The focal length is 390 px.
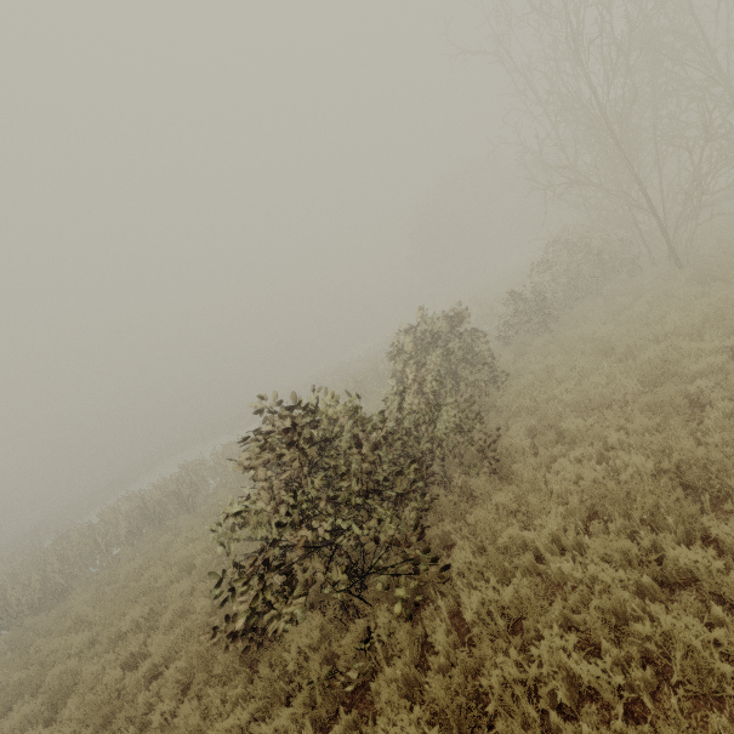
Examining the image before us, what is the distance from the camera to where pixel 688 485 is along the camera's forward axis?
5592mm

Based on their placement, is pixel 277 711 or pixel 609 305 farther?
pixel 609 305

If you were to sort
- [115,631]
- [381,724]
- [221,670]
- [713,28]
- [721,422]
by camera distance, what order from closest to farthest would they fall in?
[381,724]
[721,422]
[221,670]
[115,631]
[713,28]

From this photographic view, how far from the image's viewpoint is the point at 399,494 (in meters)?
5.93

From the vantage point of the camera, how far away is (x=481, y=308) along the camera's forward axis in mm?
22934

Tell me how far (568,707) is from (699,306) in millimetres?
9772

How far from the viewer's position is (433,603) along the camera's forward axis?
5.87 meters

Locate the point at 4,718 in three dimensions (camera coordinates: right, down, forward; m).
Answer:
(-7.64, 7.40, 8.12)

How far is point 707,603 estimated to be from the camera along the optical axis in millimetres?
4049

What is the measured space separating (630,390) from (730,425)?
222 centimetres

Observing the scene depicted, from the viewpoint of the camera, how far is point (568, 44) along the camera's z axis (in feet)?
43.9

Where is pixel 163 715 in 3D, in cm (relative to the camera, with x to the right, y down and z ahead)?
(-342, 582, 650)

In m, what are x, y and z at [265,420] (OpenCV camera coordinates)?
(-1.61, 0.83, 6.08)

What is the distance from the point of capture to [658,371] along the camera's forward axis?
788cm

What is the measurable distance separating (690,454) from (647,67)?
17.3 m

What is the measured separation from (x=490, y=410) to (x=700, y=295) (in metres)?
6.96

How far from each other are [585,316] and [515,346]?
2.86 meters

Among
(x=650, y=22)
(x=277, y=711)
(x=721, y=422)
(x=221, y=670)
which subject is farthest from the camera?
(x=650, y=22)

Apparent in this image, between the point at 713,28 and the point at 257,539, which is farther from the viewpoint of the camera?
the point at 713,28

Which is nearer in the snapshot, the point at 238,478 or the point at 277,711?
the point at 277,711

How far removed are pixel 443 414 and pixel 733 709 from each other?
518 cm
